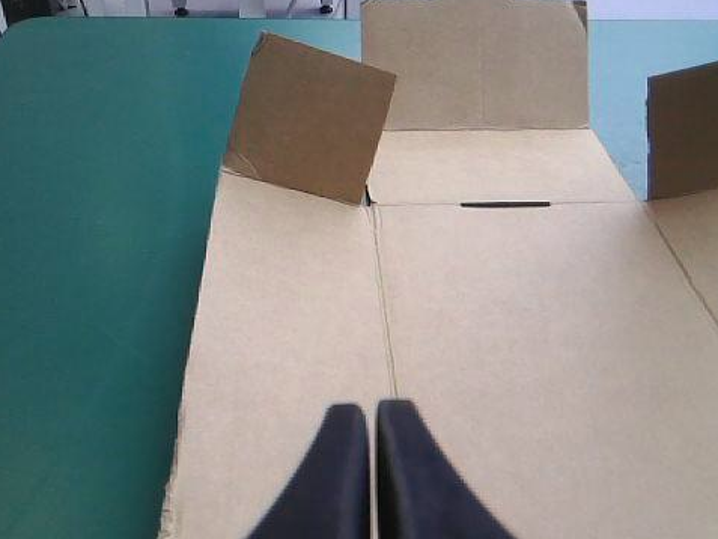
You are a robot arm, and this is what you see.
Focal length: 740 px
### am i right that the spot at pixel [551, 481] is further from camera than the spot at pixel [98, 310]
(a) No
(b) Yes
(a)

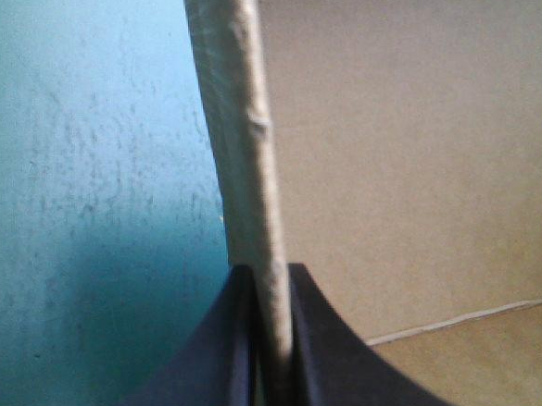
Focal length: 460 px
### am i right that the spot at pixel [102, 39] is further from camera than the spot at pixel [26, 286]
(a) Yes
(b) No
(a)

